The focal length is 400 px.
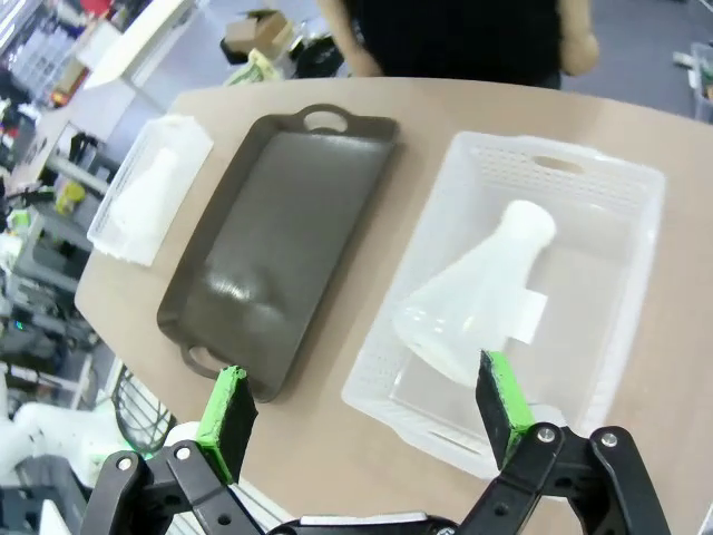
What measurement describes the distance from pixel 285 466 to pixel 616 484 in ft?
1.406

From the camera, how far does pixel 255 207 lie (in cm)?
59.6

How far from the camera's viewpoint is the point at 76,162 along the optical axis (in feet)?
10.419

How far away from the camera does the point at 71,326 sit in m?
2.097

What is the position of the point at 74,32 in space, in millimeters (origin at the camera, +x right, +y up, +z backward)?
(-4085, 3506, -3997)

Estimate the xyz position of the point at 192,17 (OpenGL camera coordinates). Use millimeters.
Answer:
(-1868, 2923, -3638)

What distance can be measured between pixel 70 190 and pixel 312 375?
152.37 inches

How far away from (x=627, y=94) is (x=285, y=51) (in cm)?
179.2

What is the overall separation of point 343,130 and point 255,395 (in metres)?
0.381

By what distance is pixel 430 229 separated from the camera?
0.386 meters

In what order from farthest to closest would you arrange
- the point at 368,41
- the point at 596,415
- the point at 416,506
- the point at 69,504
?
the point at 69,504, the point at 368,41, the point at 416,506, the point at 596,415

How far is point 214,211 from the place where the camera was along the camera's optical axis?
2.009ft

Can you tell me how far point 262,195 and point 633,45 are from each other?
1.746m

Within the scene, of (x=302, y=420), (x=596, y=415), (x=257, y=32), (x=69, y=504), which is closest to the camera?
(x=596, y=415)

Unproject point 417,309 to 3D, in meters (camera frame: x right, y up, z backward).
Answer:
(0.050, -0.027, -0.337)

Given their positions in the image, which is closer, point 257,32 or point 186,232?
point 186,232

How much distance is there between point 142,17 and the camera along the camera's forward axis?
5.570 feet

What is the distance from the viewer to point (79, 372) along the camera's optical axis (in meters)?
2.228

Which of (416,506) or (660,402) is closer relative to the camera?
(660,402)

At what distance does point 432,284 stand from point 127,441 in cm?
79.4

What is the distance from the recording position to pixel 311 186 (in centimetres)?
55.5

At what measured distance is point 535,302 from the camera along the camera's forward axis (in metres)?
0.371

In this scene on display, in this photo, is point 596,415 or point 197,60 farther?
point 197,60
